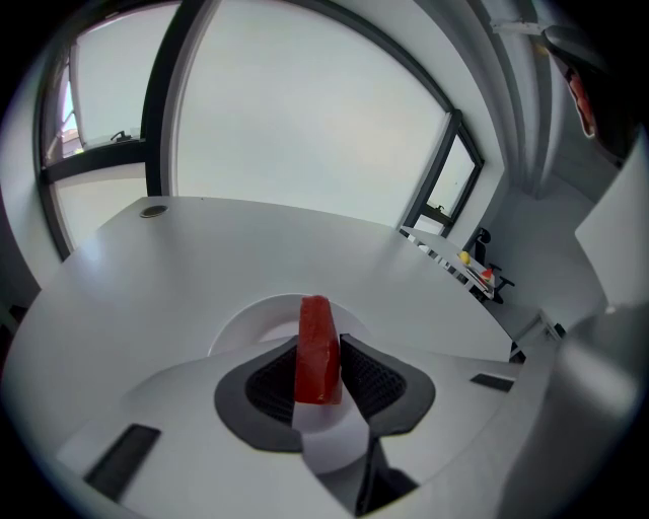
Query: Quick sanity check: the spot at pixel column 330, row 167 more than 100 cm out from the camera?
Result: No.
Query: Need the closer of the spot at pixel column 464, row 262 and the spot at pixel column 402, row 267 to the camera. Answer in a sentence.
Result: Between the spot at pixel column 464, row 262 and the spot at pixel column 402, row 267, the one more in the foreground is the spot at pixel column 402, row 267.
Query: distance from camera to the spot at pixel column 410, row 315, in centimeters? Answer in a sentence.
Result: The image puts the spot at pixel column 410, row 315 at a depth of 24.5 cm.
Query: What's the length of the vector from the spot at pixel column 360, row 218 to the spot at pixel column 193, row 240, in centimeters? Answer in a sentence.
Result: The segment joining the spot at pixel column 360, row 218 and the spot at pixel column 193, row 240 has a length of 100.5 cm.
Query: Give me the range from the camera to the spot at pixel column 360, row 218. I need it in centimeters. Answer in a sentence.
Result: Measured from the camera, the spot at pixel column 360, row 218 is 106.2 cm away.
Query: Report the depth value at the spot at pixel column 241, row 136. I need it in centimeters. Answer in a sentence.
Result: The distance from the camera to the spot at pixel column 241, row 136 is 50.2 cm.
